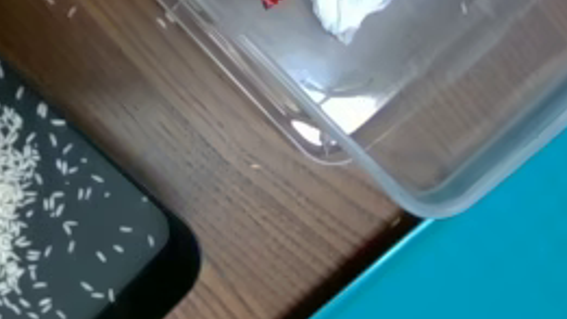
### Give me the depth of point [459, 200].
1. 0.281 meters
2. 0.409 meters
1

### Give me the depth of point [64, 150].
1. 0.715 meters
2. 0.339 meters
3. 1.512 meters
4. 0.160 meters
2

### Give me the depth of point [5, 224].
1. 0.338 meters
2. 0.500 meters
1

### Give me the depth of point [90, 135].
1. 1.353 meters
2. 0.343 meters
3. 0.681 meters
2

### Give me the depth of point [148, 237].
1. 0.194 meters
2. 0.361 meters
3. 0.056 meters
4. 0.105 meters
2

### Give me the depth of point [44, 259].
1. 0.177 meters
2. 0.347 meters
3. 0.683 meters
2

